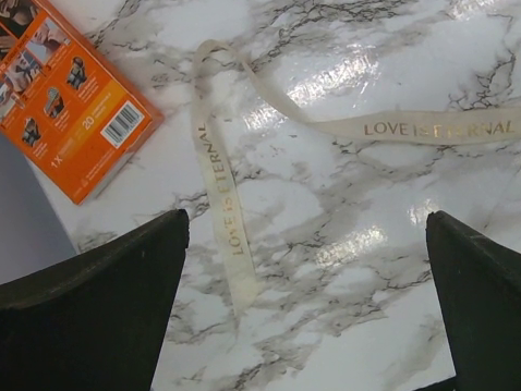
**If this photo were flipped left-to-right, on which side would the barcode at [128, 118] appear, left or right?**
right

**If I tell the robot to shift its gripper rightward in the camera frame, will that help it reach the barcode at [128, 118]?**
no

